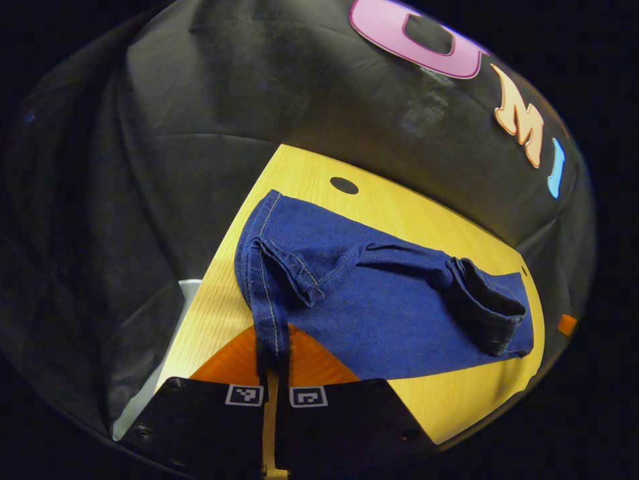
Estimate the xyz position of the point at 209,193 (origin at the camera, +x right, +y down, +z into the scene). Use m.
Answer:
(-0.275, -0.137, 0.475)

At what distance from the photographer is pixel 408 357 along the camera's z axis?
0.520ft

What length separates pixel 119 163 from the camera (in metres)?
0.284

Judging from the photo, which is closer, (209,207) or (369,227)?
(369,227)

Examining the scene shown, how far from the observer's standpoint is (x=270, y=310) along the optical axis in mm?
132

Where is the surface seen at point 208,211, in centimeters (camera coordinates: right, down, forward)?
(-29.8, -9.2, 51.4)

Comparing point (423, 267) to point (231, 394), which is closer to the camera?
point (231, 394)

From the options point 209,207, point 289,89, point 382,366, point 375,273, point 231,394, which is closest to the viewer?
point 231,394

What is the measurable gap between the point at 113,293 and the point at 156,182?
0.372 metres

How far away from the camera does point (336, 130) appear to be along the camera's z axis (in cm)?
38.3

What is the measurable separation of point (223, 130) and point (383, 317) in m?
0.468

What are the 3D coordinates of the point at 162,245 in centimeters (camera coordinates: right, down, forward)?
(-47.6, 1.8, 52.3)

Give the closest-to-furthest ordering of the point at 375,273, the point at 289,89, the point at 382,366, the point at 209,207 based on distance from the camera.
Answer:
the point at 382,366 → the point at 375,273 → the point at 289,89 → the point at 209,207

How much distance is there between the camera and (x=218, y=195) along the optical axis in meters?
0.486

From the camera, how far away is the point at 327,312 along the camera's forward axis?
0.542ft

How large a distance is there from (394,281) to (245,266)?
0.525 ft

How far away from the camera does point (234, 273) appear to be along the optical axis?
0.166m

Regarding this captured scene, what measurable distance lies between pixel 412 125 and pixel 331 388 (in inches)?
18.62

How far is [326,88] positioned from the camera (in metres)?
0.306

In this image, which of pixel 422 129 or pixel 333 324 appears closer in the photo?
pixel 333 324

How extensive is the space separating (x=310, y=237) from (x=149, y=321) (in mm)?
702

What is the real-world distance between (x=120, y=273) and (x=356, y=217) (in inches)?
23.40

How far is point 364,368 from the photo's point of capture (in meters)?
0.137
